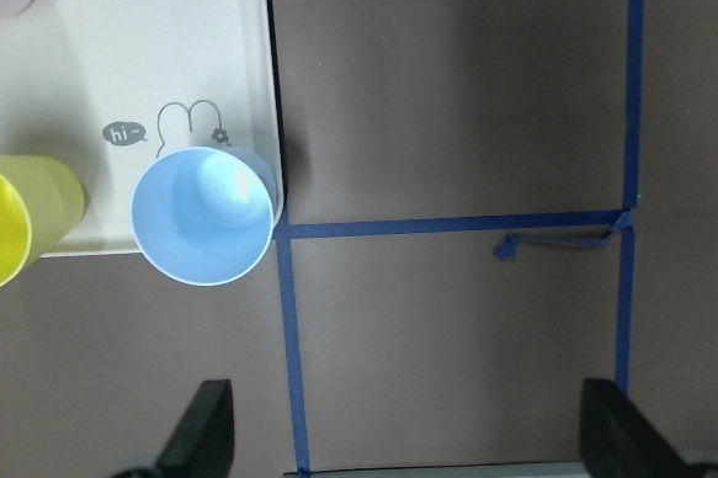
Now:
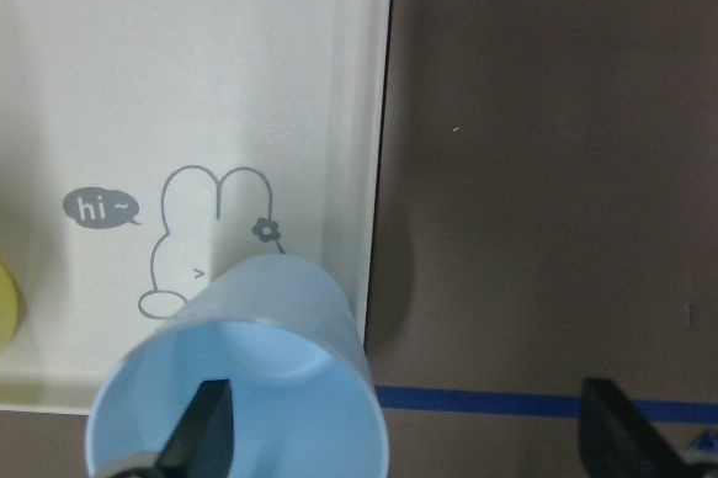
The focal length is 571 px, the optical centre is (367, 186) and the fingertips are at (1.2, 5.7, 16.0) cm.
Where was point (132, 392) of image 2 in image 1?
[152, 214]
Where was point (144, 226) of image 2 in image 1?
[150, 141]
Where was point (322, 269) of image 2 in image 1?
[255, 154]
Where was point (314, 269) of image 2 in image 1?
[248, 151]
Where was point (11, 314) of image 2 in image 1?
[81, 203]
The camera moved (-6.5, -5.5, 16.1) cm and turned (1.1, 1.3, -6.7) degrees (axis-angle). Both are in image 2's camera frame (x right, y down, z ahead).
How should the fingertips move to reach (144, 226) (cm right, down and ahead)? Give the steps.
In image 1: (150, 141)
Lens distortion: small
Without the rotation = (150, 141) rotated by (-1.1, -1.3, 6.7) degrees = (142, 126)
Parallax in y = 126 − 226 = -100 px
Pixels from centre = 126 − 186 = -60 px
Depth = (focal length × move down − pixels from centre × move ahead) / parallax = (571 × (-5.5) − (-60) × 16.1) / (-100) = (-3140.5 − (-966)) / (-100) = -2174.5 / (-100) = 21.7 cm
Right of the camera = (x − centre x) × depth / focal length = (144 − 367) × 21.7 / 571 = -8.5 cm
Down from the camera = (y − centre y) × depth / focal length = (226 − 186) × 21.7 / 571 = 1.5 cm
From the fingertips = (right, down, depth) − fingertips = (-8.5, 1.5, 21.7) − (1.2, 5.7, 16.0) = (-9.7, -4.2, 5.7) cm
Would closing now pinch that exact spot? no
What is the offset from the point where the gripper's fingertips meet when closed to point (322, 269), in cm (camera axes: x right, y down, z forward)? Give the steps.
In image 1: (255, 154)
Lens distortion: small
Without the rotation = (255, 154) rotated by (-1.1, -1.3, 6.7) degrees = (246, 151)
Parallax in y = 151 − 269 = -118 px
Pixels from centre = 151 − 186 = -35 px
Depth = (focal length × move down − pixels from centre × move ahead) / parallax = (571 × (-5.5) − (-35) × 16.1) / (-118) = (-3140.5 − (-563.5)) / (-118) = -2577 / (-118) = 21.8 cm
Right of the camera = (x − centre x) × depth / focal length = (322 − 367) × 21.8 / 571 = -1.7 cm
Down from the camera = (y − centre y) × depth / focal length = (269 − 186) × 21.8 / 571 = 3.2 cm
From the fingertips = (right, down, depth) − fingertips = (-1.7, 3.2, 21.8) − (1.2, 5.7, 16.0) = (-2.9, -2.5, 5.8) cm
Would closing now pinch that exact spot? no
